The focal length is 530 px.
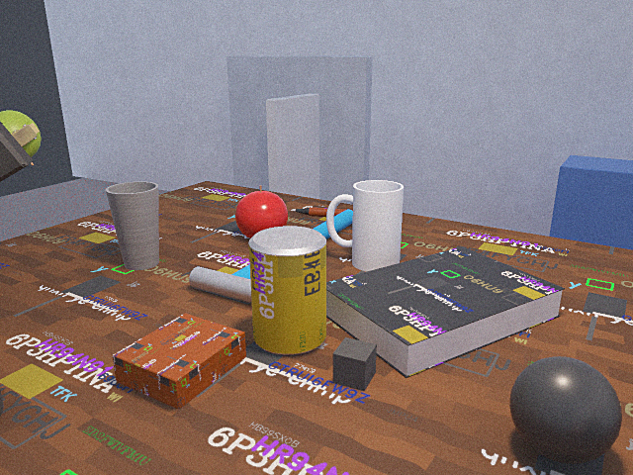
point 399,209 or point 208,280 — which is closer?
point 208,280

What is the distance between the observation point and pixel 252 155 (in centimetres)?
280.3

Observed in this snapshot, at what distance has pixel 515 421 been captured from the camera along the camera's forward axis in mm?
374

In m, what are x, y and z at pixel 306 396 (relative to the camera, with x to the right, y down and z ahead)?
(-0.009, 0.135, 0.449)

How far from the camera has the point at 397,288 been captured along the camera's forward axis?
569 mm

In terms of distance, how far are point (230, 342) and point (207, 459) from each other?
118 mm

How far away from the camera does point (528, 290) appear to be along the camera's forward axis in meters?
0.563

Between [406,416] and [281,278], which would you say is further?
[281,278]

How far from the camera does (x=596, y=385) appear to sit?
1.150ft

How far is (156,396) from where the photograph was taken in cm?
44.3

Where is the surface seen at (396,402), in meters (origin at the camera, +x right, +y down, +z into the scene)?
(0.067, 0.138, 0.441)

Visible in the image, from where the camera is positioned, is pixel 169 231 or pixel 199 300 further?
pixel 169 231

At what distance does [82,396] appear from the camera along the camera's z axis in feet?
1.478

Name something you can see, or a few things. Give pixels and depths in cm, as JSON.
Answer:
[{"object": "book", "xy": [439, 307], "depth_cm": 52.8}, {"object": "cube", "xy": [354, 363], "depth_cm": 45.0}, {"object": "cup", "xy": [135, 223], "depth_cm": 67.8}, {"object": "can", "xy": [288, 289], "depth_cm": 47.9}]

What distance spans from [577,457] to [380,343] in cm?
19.5

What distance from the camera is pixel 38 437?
403mm

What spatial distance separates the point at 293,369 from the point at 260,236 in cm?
12.9

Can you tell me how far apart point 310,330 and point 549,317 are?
10.55 inches
